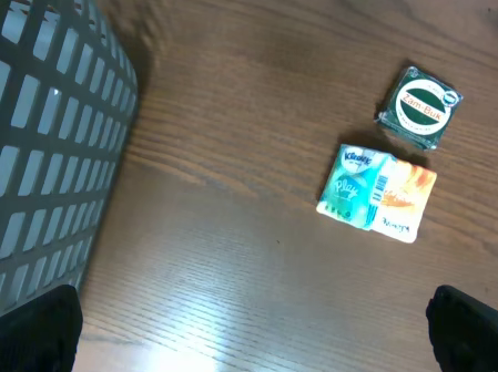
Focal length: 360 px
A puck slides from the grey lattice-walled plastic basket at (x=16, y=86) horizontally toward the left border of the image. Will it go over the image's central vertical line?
no
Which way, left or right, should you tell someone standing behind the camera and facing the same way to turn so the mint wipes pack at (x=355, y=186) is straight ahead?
right
